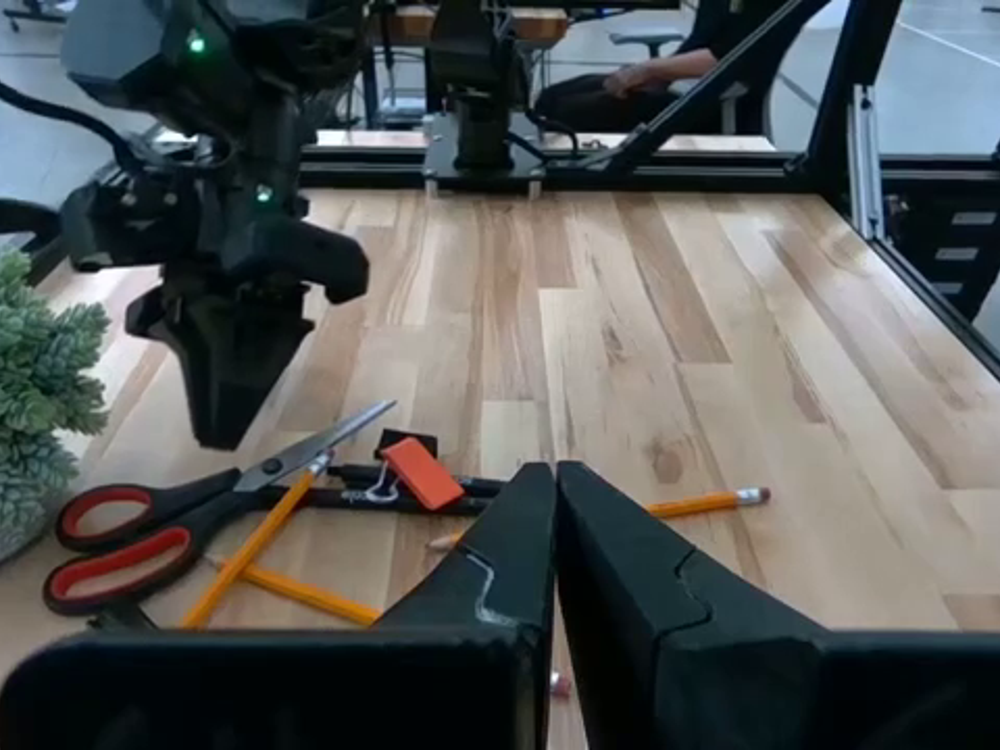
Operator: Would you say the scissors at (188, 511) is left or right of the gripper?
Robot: Left, as far as I can tell.
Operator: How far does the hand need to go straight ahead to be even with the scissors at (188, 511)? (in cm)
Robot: About 20.4 cm.
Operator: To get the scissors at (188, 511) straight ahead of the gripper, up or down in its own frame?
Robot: The gripper should go down.
